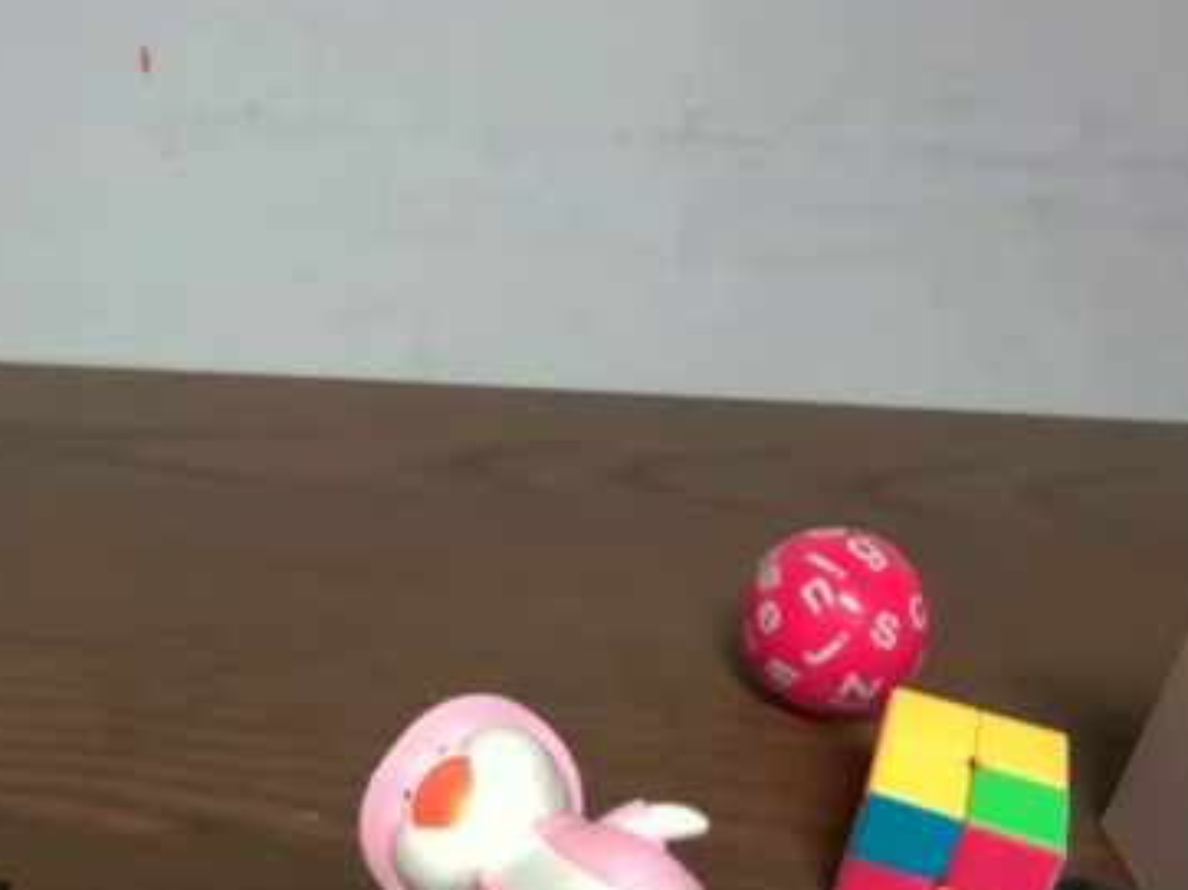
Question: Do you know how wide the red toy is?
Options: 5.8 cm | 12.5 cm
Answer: 5.8 cm

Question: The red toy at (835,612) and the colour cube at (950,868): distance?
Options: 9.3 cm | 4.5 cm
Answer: 9.3 cm

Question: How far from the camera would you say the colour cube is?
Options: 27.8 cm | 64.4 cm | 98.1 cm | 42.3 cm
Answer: 27.8 cm

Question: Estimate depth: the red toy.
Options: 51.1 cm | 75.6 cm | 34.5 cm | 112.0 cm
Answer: 34.5 cm

